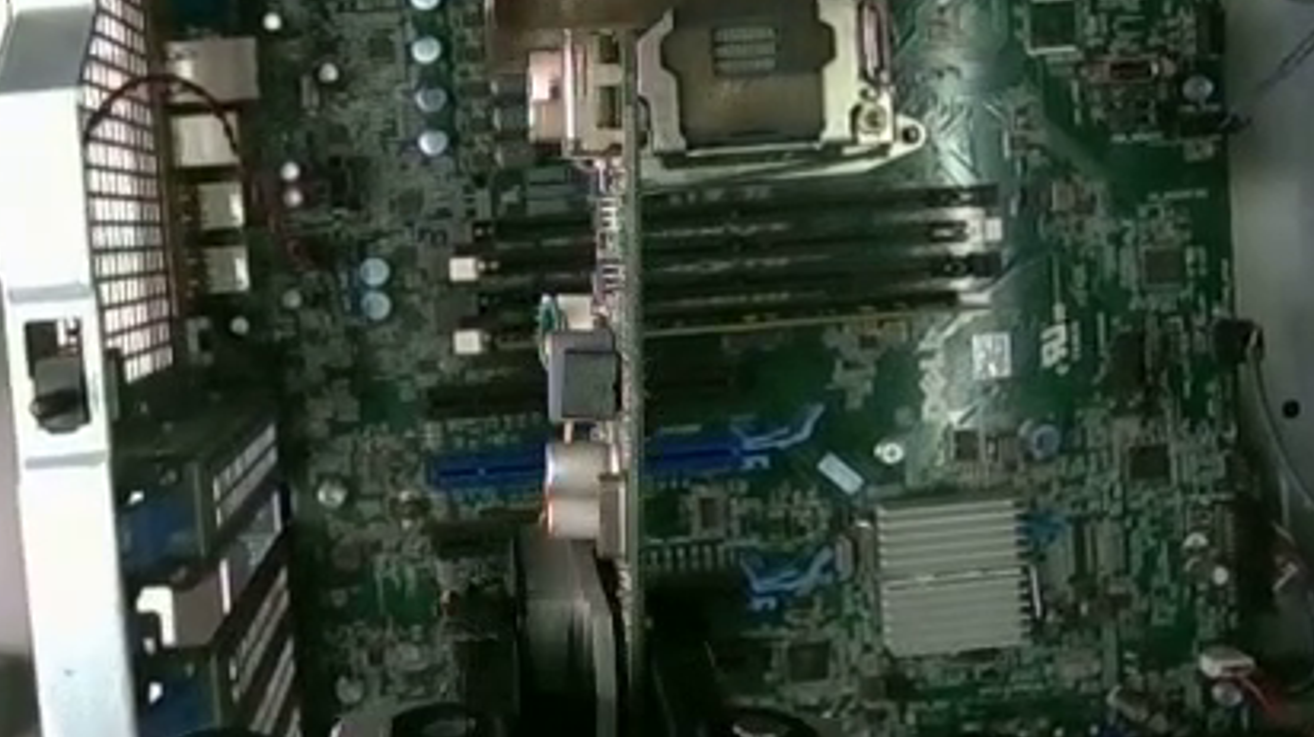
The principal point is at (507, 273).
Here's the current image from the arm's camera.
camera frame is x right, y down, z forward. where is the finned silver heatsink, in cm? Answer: (13.2, 8.9, 36.5)
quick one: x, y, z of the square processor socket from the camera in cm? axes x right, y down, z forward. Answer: (7.5, -6.0, 36.1)
